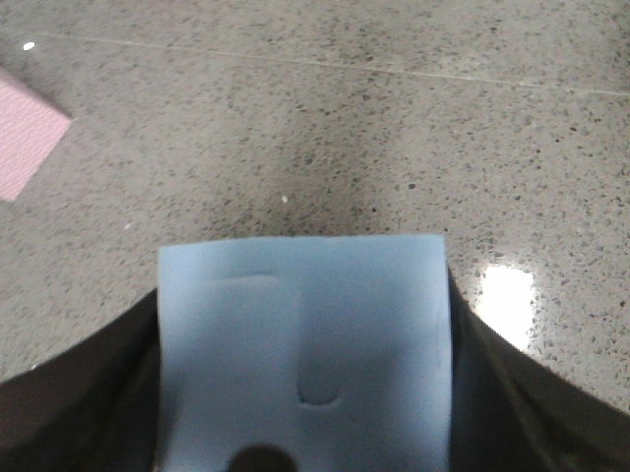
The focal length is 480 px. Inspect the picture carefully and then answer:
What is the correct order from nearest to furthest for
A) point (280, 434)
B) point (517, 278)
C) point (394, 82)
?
point (280, 434)
point (517, 278)
point (394, 82)

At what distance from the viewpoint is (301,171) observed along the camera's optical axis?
10.38 inches

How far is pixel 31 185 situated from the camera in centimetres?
29.3

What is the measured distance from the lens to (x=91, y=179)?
11.29 inches

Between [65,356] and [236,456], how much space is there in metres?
0.035

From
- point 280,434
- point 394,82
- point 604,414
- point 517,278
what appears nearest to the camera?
point 604,414

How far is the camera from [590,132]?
0.788ft

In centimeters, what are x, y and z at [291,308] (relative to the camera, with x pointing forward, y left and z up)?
(9.3, 0.5, -1.8)

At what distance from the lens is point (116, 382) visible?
0.266 feet

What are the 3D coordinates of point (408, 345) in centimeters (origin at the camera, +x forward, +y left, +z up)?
(9.3, -1.8, -2.5)

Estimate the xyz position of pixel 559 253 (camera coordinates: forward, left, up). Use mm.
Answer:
(232, -116, -19)

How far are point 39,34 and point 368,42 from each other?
21.4cm

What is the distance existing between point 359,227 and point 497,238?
6.8 cm

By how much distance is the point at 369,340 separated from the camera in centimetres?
9.2

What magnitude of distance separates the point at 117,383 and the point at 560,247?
0.214 m

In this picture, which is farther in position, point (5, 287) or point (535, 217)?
point (5, 287)

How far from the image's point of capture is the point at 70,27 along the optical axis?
1.022ft

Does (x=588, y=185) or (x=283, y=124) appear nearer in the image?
(x=588, y=185)

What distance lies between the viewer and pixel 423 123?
0.842 feet

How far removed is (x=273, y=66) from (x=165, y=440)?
0.748 ft

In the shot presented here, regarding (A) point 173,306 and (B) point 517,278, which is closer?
(A) point 173,306

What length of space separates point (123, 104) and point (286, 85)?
0.101 m

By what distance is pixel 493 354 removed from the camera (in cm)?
8.7
